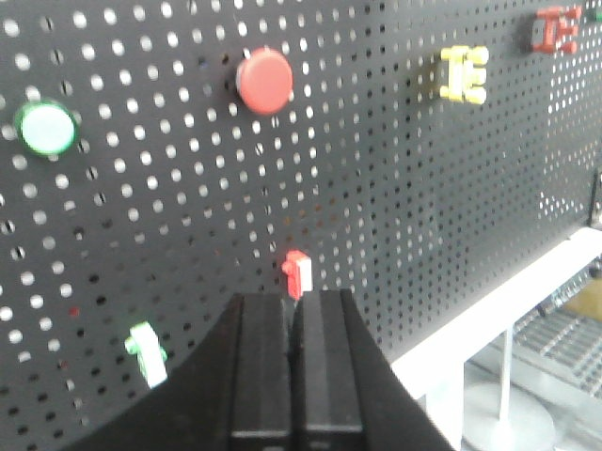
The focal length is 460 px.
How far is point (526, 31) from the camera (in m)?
0.47
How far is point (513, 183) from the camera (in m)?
0.55
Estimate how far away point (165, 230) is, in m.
0.30
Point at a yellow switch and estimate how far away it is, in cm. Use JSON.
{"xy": [467, 79], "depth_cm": 38.8}
